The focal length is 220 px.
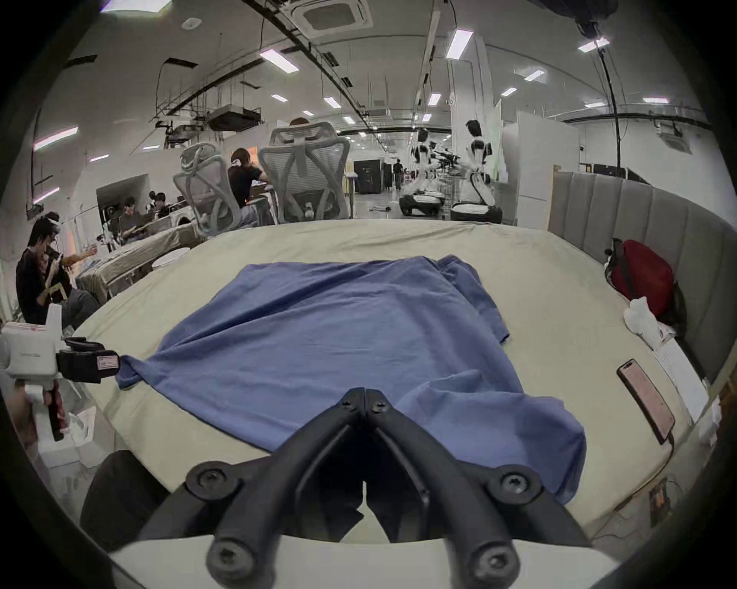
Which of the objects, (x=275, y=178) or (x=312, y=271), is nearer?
(x=312, y=271)

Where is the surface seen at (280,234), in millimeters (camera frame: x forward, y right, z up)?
(900, -391, 267)

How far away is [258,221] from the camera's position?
157.5cm

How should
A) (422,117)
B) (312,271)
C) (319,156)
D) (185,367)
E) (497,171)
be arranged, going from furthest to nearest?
(422,117)
(497,171)
(319,156)
(312,271)
(185,367)

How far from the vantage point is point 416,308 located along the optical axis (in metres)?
0.348

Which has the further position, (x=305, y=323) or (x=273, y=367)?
(x=305, y=323)

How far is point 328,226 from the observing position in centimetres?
96.9

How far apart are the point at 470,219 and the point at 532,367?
109.38 inches

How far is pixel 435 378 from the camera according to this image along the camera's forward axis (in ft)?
0.771

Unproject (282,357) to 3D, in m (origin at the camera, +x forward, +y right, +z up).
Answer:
(0.271, -0.116, -0.084)

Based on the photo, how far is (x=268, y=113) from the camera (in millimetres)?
4960

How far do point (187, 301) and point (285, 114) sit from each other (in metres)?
7.986

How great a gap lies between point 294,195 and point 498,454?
139.7 centimetres

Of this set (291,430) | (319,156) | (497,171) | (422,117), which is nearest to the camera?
(291,430)

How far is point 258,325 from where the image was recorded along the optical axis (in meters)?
0.321

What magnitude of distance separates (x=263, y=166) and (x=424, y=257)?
3.670 ft

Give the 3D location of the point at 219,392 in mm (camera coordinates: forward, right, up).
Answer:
(213, -184, -121)

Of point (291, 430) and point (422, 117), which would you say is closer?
point (291, 430)

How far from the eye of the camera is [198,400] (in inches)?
7.71

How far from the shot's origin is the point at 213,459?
0.462 ft

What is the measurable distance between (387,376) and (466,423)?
108 millimetres

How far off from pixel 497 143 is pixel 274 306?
3.840 metres

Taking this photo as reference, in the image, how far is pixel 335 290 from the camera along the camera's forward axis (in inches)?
16.42
